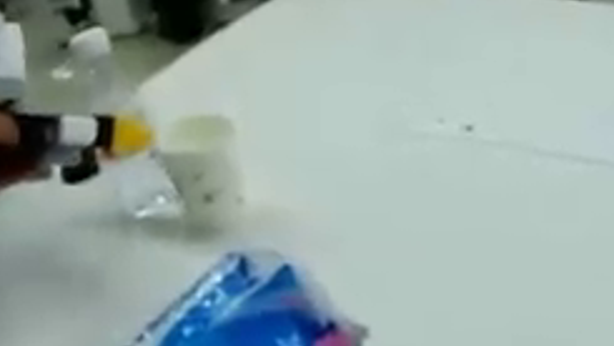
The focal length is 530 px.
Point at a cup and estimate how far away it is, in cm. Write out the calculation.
Pixel: (206, 201)
Edges: (193, 116), (208, 230)
Size in pixels = √((208 − 193)² + (230 − 116)²) = 115 px
Physical size ≈ 10.2 cm
Distance = focal length × physical size ÷ size in pixels = 530 × 10.2 ÷ 115 = 47.0 cm
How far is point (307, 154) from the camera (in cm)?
52.6
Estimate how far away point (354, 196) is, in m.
0.454
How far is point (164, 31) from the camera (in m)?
3.451
